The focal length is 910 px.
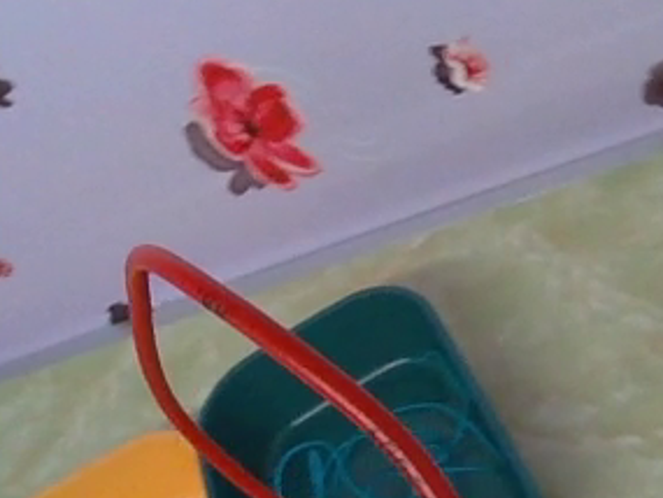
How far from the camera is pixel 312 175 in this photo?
69.5 cm

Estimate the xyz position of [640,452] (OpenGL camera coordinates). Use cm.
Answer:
(16.9, -11.2, -47.5)

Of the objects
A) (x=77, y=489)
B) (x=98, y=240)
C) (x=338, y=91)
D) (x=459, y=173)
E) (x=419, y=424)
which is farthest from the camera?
(x=98, y=240)

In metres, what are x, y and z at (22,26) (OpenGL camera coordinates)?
(-0.194, 0.141, -0.621)

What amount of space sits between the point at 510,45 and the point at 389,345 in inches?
8.53

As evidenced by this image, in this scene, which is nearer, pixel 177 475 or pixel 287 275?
pixel 177 475

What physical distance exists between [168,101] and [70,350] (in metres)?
0.271

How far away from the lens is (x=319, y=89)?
641 millimetres

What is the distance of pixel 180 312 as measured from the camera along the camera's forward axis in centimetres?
76.5

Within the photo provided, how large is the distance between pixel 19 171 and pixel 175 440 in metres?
0.253

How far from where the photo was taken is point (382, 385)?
1.940 ft

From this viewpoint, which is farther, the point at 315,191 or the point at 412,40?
the point at 315,191

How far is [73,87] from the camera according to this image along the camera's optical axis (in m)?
0.652

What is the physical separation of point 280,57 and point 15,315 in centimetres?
35.5

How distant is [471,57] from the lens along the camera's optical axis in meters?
0.614

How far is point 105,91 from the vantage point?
653 mm

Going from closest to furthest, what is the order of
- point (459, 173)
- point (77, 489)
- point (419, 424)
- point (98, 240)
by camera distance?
point (419, 424) < point (77, 489) < point (459, 173) < point (98, 240)

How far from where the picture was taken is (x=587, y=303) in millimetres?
559

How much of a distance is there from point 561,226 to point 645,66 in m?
0.126

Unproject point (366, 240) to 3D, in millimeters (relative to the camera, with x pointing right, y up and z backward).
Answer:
(28, 6, -708)

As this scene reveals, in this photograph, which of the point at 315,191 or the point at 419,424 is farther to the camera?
the point at 315,191

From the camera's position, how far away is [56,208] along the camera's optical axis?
0.730 meters

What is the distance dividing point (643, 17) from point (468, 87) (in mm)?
126
